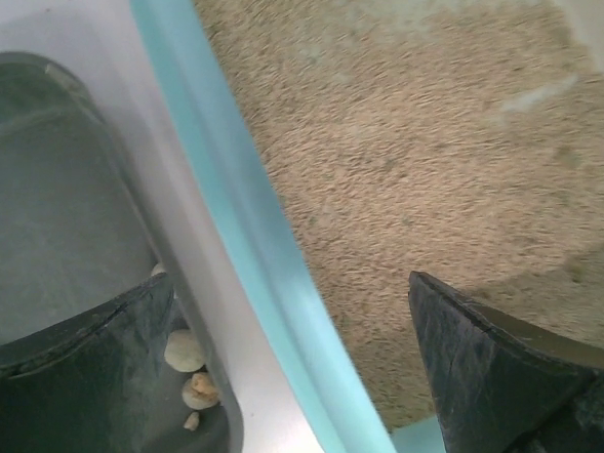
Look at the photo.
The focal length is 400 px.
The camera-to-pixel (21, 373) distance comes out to 2.6 inches.
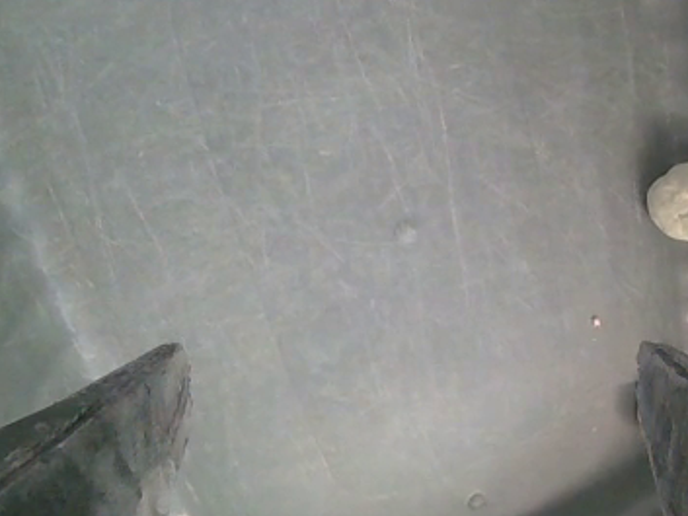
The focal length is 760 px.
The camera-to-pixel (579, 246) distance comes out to 10.8 inches.
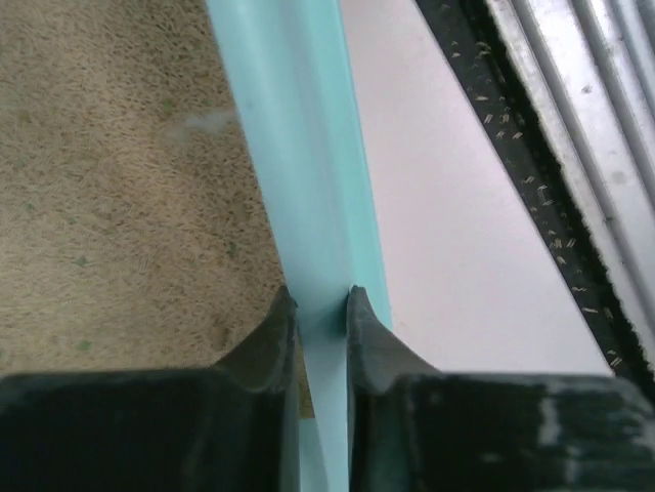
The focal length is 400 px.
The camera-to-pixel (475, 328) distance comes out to 11.2 inches.
